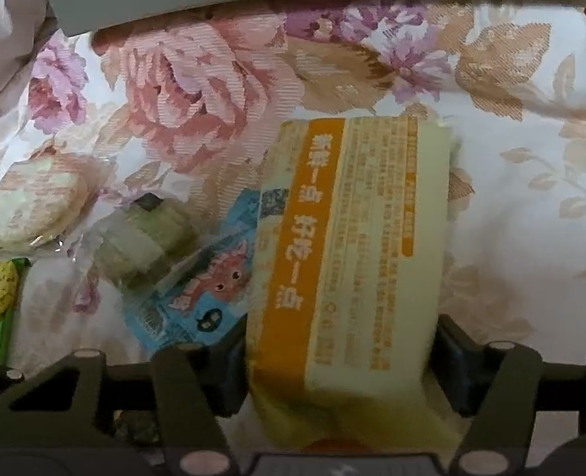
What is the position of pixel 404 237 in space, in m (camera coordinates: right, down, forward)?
(0.028, 0.000, 0.119)

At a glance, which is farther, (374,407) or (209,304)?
(209,304)

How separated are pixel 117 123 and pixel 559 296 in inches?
11.73

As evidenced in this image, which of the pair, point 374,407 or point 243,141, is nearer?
point 374,407

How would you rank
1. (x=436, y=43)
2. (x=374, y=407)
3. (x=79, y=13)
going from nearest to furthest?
(x=374, y=407)
(x=436, y=43)
(x=79, y=13)

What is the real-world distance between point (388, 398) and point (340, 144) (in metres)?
0.077

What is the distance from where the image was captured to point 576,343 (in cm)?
13.8

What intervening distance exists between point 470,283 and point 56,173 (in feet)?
0.799

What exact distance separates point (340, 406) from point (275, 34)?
19.7 centimetres

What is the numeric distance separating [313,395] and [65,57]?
0.362 meters

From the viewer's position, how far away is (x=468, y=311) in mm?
162

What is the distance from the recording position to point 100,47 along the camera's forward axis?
1.042 feet

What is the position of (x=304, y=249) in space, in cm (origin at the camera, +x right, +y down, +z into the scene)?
(0.3, 0.3, 12.2)

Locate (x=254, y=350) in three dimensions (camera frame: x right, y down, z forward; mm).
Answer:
(-10, 27, 111)

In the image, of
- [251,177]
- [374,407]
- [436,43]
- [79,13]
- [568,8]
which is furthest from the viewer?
[79,13]

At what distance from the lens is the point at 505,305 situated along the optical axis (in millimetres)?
158

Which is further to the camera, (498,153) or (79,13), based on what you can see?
(79,13)

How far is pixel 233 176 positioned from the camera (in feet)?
0.796

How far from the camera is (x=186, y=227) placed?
8.18 inches

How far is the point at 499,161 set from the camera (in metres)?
0.192

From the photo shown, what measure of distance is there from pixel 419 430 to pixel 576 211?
11.6cm

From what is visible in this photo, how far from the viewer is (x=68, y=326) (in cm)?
22.0

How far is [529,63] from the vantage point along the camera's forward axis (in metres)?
0.174
